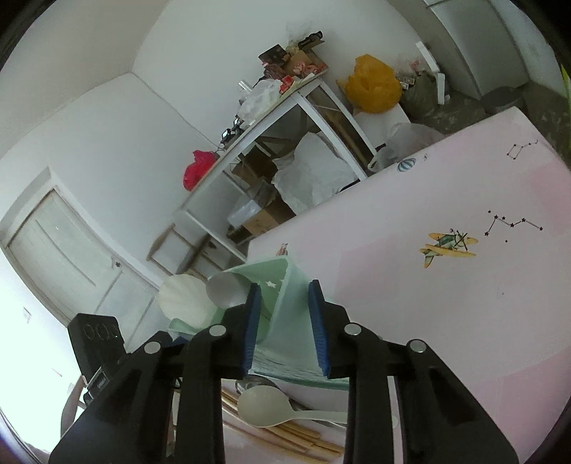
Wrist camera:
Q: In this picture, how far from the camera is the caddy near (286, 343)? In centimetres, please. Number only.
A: 10.6
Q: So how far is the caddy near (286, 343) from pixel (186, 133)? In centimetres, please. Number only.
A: 276.4
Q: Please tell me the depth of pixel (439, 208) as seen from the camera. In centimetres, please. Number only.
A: 22.5
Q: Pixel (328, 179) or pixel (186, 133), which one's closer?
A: pixel (328, 179)
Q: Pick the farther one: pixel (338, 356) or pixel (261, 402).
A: pixel (261, 402)
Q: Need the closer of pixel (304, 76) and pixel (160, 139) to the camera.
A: pixel (304, 76)
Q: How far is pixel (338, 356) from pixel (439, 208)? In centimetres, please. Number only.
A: 25.0
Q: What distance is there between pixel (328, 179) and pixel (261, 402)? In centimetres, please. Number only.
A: 140.5
